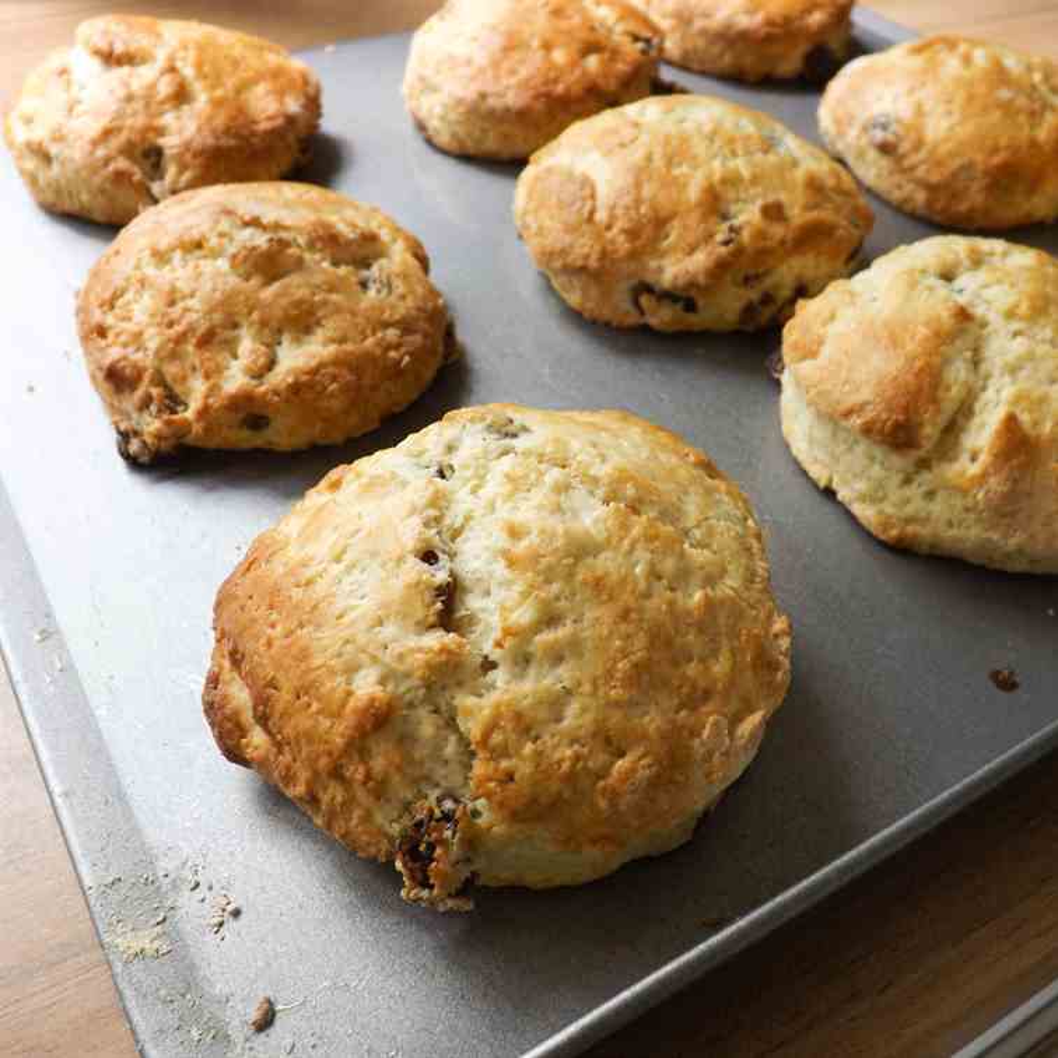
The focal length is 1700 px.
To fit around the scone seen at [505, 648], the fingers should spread 8.0 cm.
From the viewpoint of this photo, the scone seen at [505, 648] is 23.1 cm away.
